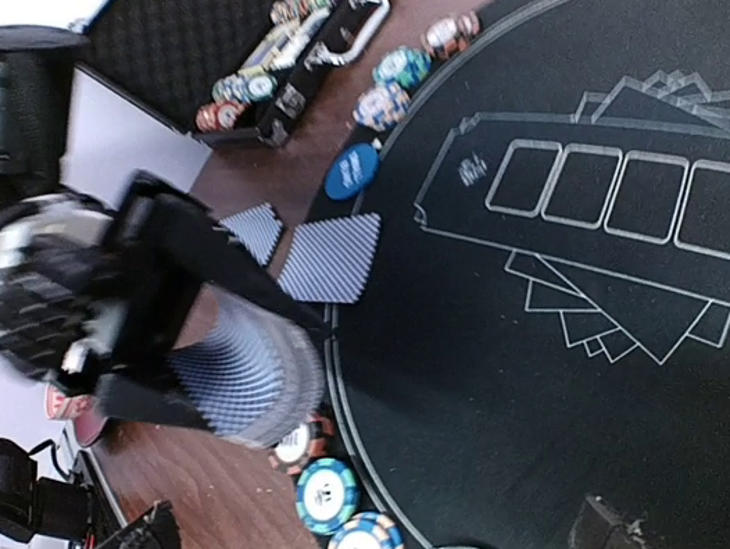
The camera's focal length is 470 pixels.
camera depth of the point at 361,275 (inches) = 11
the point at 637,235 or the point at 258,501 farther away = point at 258,501
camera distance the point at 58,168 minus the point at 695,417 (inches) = 2
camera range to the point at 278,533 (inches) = 10
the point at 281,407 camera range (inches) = 6
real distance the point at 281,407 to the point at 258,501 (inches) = 6
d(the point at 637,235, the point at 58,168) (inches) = 11
